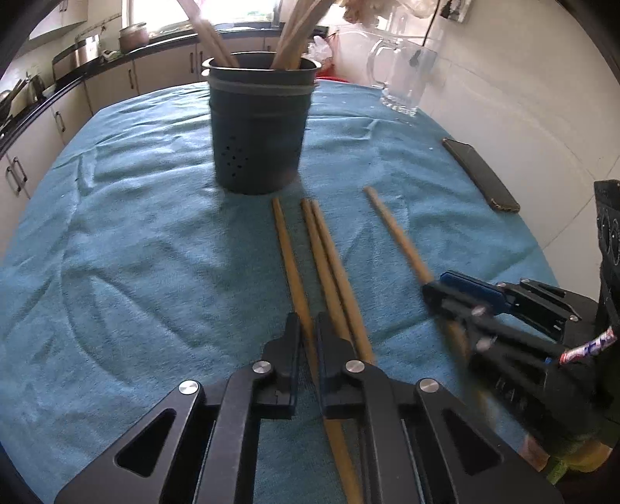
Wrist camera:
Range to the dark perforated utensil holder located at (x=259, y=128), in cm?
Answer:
Around 13.4 cm.
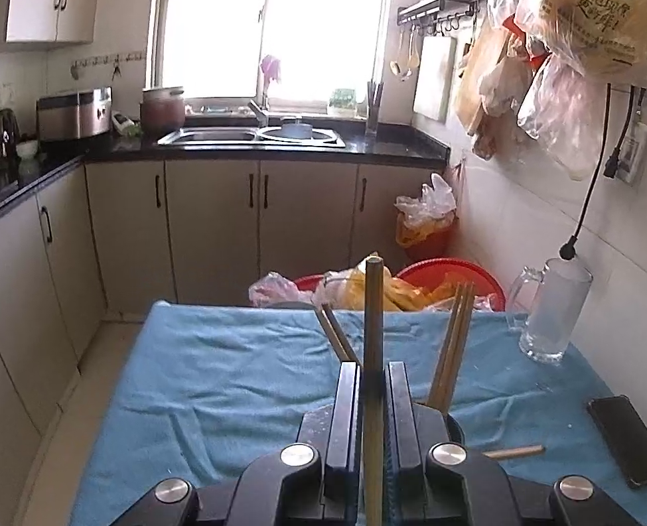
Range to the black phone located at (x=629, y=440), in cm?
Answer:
Around 39.2 cm.
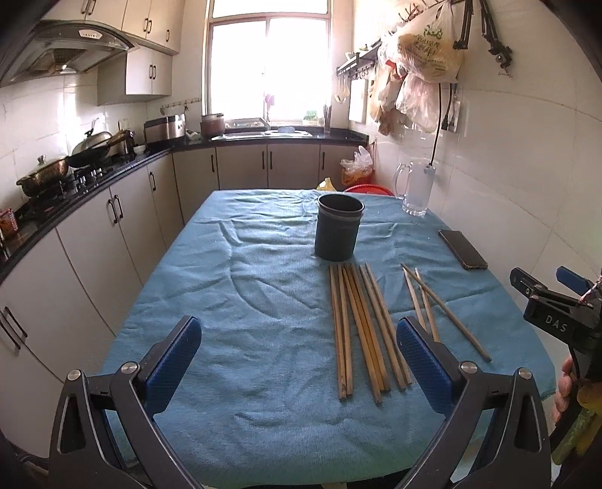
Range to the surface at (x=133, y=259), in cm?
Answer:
Around 104.3 cm.
